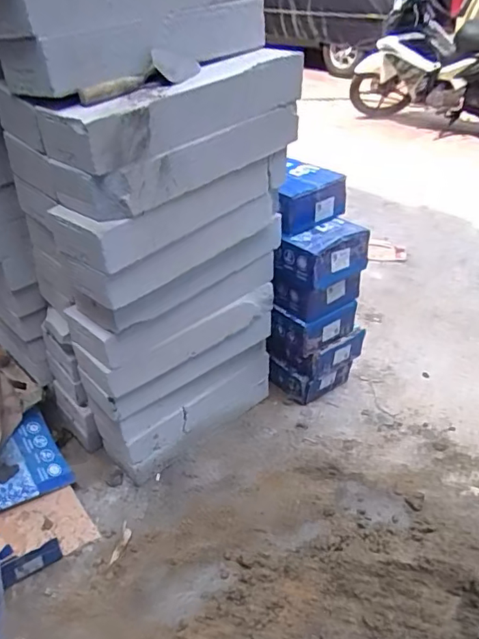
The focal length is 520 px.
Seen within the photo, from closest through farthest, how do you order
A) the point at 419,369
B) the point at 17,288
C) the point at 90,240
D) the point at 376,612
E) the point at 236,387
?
1. the point at 90,240
2. the point at 376,612
3. the point at 17,288
4. the point at 236,387
5. the point at 419,369

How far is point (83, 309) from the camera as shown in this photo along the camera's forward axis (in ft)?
4.217

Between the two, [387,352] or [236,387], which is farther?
[387,352]

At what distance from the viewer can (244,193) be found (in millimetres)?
1325

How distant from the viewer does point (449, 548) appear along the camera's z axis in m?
1.304

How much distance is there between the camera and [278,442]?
5.478ft

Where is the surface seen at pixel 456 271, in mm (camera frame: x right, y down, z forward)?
(992, -205, 2531)

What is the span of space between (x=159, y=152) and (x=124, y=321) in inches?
14.92

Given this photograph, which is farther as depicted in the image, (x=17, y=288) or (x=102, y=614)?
(x=17, y=288)

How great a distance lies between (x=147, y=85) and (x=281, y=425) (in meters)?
1.107

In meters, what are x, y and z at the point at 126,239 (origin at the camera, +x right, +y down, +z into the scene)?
(-0.237, -0.163, 1.094)

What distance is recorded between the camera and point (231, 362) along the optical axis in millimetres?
1606

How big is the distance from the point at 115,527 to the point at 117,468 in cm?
21.6

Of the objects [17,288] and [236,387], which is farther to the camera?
[236,387]

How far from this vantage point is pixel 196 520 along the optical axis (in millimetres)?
1446

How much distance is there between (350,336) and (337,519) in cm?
60.2

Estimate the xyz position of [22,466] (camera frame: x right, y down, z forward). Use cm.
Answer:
(-66.5, 45.0, 149.9)

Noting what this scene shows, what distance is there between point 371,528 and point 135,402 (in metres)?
0.724

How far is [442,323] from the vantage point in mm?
2188

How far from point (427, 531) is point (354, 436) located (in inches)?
15.52

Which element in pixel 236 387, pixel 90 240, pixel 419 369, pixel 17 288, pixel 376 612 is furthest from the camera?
pixel 419 369

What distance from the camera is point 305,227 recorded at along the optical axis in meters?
1.603

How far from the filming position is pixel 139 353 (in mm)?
1327
